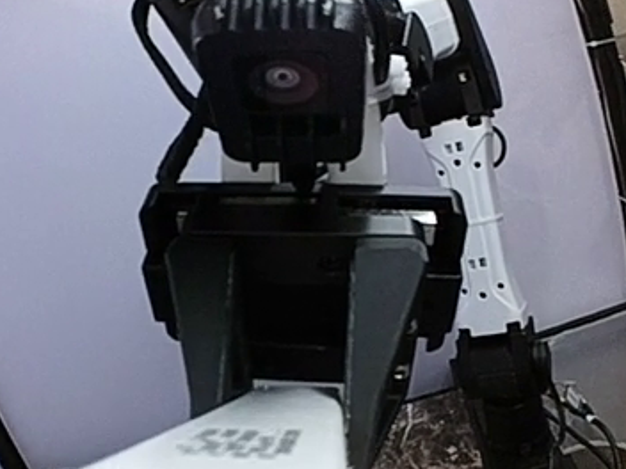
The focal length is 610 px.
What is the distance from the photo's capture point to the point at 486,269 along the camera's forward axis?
529mm

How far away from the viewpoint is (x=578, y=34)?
68.7 cm

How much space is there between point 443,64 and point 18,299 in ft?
2.24

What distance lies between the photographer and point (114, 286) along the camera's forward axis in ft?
2.67

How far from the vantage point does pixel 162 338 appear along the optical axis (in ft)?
2.72

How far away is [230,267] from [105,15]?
66.0 centimetres

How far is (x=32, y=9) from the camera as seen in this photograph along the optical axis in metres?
0.71

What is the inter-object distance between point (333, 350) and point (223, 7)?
12.2 centimetres

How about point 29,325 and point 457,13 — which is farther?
point 29,325

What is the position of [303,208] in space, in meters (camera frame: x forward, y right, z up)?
(0.185, -0.003, 0.008)

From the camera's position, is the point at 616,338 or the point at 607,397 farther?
the point at 616,338

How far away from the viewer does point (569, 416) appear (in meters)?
0.59

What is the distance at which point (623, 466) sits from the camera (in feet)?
1.65

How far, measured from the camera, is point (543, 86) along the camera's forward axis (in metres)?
0.71

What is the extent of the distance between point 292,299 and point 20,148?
27.82 inches

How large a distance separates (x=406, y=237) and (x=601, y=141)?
0.66 m

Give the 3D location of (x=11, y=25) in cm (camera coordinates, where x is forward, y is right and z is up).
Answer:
(72.2, -40.2, 28.7)

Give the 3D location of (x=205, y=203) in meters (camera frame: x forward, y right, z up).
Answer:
(0.189, -0.034, 0.010)

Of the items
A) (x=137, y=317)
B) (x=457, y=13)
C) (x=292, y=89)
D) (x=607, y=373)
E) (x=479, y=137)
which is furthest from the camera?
(x=137, y=317)

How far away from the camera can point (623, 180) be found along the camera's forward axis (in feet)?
2.35

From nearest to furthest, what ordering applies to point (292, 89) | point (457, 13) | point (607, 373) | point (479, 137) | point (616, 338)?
point (292, 89), point (457, 13), point (479, 137), point (607, 373), point (616, 338)

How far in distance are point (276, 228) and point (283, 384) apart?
6.1 centimetres

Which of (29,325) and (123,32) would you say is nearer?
(123,32)
